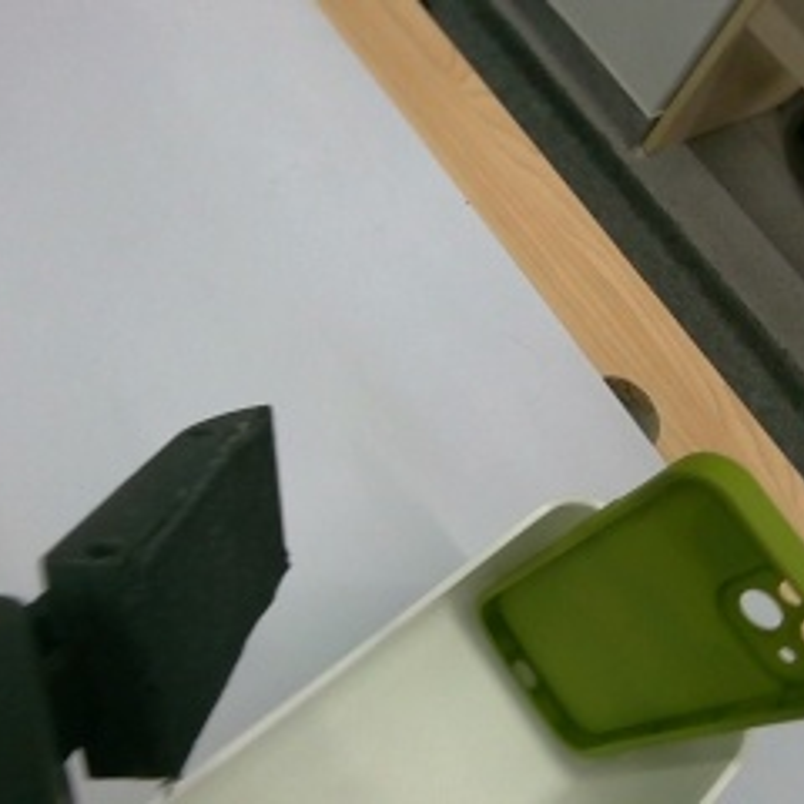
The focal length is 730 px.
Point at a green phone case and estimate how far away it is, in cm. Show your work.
Location: (675, 611)
Edges: (593, 515), (745, 727)
Size in the image = sqrt((745 - 593)**2 + (727 - 515)**2) = 261 px
Actual size ~ 7.6 cm
Distance = focal length * actual size / size in the image = 730 * 7.6 / 261 = 21.3 cm
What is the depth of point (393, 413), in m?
0.336
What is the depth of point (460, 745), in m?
0.278
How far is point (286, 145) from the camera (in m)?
0.387
